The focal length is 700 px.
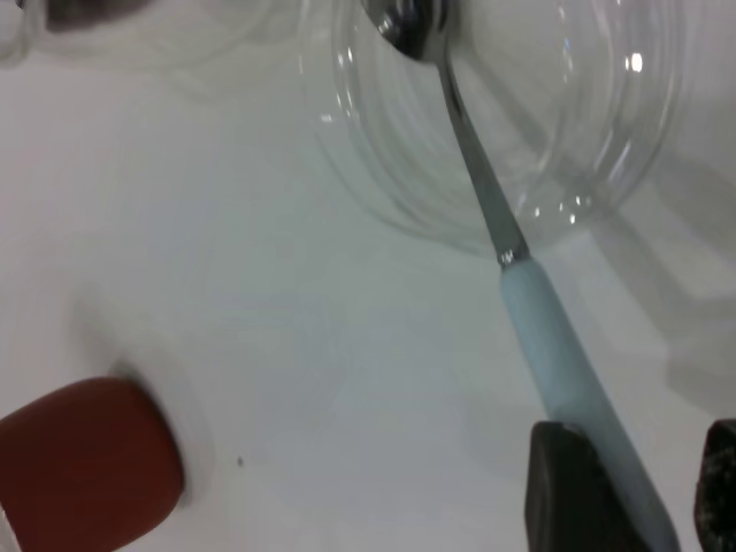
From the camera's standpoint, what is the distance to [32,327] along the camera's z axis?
1.669ft

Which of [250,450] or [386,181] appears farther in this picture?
[250,450]

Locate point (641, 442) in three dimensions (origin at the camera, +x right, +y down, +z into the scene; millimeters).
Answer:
(65, 37, 164)

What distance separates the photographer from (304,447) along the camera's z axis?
27.8cm

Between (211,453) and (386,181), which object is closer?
(386,181)

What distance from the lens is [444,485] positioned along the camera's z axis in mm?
222

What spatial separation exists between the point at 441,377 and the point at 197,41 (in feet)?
0.467

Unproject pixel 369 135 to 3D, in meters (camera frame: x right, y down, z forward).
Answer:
(0.002, -0.041, 0.195)

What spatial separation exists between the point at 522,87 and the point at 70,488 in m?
0.287

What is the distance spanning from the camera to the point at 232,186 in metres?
0.256

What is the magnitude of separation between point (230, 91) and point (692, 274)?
161 mm

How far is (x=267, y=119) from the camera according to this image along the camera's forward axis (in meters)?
0.228

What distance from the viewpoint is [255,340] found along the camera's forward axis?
279 mm

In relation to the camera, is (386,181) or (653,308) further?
(386,181)

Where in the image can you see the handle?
(552, 334)

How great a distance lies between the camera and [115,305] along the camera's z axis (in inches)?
14.79

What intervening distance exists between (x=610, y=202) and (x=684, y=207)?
0.051 feet

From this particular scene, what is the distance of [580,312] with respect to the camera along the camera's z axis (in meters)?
0.165
